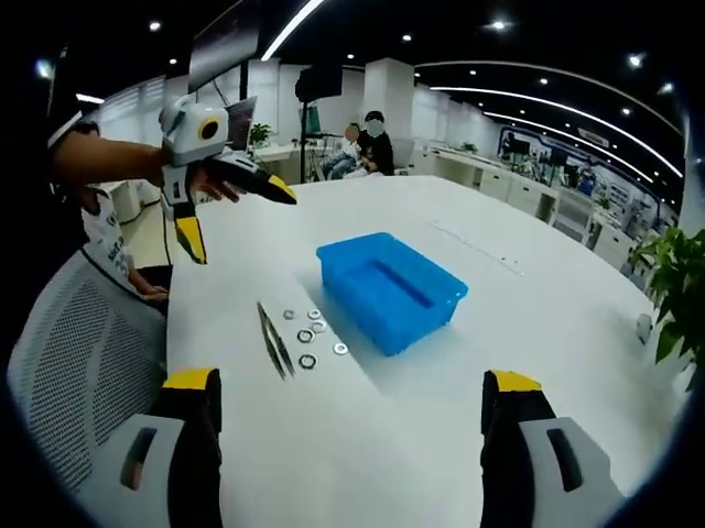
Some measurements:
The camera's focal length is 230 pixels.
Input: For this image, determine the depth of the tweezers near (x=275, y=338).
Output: about 24.2 centimeters
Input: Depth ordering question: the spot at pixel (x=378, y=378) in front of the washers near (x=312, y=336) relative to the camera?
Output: yes
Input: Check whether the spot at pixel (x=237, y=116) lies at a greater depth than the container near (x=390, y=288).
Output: yes
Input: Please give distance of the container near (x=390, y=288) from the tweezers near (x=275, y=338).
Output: about 16.9 centimeters
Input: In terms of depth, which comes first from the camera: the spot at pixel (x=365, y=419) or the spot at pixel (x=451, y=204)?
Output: the spot at pixel (x=365, y=419)
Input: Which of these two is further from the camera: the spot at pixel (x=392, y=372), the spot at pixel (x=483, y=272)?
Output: the spot at pixel (x=483, y=272)
